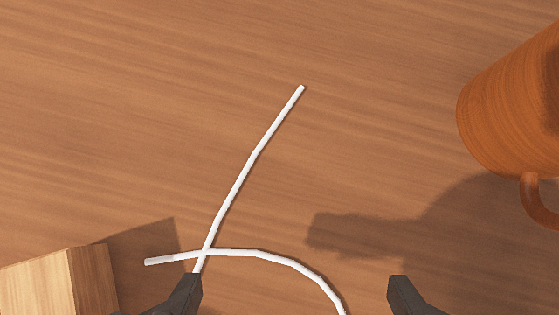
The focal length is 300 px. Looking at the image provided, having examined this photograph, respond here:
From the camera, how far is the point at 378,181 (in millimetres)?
202

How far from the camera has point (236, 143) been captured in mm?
200

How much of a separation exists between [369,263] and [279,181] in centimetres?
7.8

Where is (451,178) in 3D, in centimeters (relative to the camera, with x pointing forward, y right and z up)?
(20.6, 11.9, -1.5)

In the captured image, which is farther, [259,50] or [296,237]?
[259,50]

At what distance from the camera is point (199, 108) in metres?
0.204

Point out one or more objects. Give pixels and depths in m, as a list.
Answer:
- block [60,283]: 0.138 m

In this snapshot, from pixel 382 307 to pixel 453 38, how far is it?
20.5 centimetres

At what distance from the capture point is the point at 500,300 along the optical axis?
0.190 metres

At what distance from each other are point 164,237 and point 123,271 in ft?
0.098

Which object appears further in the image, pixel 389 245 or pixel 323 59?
pixel 323 59

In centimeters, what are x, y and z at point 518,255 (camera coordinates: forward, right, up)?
(19.8, 15.9, -6.6)

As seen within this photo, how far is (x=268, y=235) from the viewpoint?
188mm

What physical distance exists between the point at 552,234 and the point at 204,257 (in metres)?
0.233

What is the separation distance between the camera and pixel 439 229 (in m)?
0.198

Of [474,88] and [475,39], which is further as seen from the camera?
[475,39]

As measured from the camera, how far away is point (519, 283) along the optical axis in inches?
7.62

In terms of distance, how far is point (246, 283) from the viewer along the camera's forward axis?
0.181m
